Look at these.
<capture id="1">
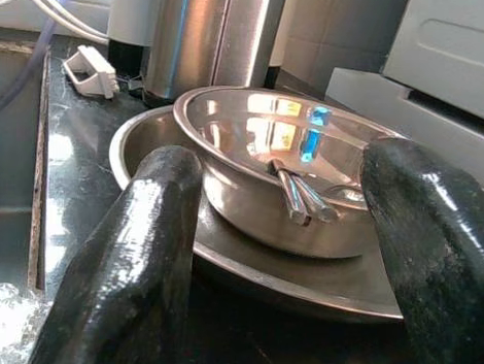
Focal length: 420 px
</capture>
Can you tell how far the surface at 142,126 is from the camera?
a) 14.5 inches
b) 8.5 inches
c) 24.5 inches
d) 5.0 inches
b)
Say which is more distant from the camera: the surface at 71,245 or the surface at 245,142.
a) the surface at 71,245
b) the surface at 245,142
b)
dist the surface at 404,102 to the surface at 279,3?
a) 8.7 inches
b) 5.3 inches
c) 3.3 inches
a)
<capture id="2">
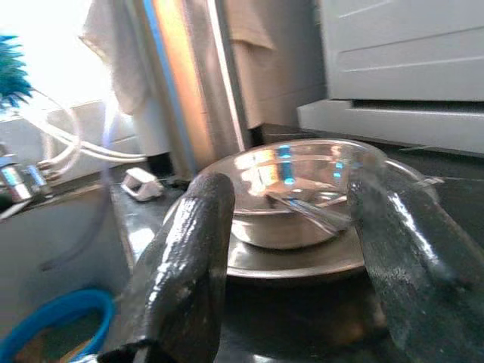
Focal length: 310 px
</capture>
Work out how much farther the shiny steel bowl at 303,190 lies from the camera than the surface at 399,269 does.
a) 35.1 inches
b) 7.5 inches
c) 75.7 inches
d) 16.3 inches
b)
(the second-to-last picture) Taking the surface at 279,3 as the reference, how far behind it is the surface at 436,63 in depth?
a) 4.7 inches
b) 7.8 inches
a)
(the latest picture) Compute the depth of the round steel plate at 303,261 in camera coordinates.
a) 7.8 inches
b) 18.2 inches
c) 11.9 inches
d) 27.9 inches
a)
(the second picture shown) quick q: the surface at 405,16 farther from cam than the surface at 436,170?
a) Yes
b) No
a)
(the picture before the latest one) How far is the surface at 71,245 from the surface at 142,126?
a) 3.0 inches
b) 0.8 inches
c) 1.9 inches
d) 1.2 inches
a)
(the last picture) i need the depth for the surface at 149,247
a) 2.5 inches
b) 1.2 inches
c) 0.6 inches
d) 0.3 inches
a)
